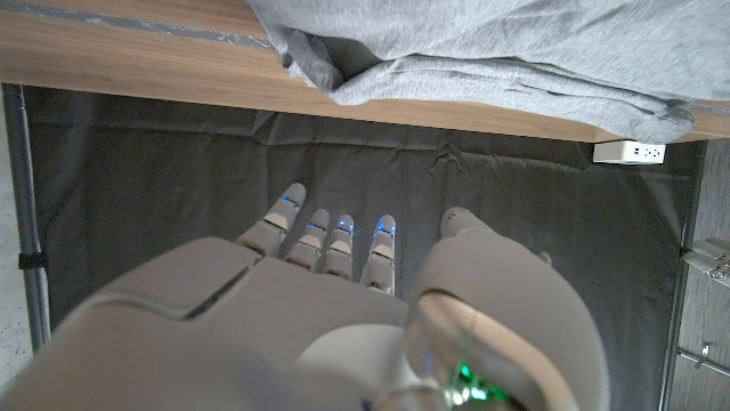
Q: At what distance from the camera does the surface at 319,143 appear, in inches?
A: 20.2 in
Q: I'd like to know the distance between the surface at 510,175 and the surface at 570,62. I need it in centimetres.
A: 46.3 cm
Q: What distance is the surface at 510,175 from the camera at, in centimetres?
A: 62.3 cm
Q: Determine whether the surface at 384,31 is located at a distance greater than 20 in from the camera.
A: nope
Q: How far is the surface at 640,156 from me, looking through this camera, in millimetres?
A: 623 mm
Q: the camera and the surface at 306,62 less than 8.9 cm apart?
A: nope
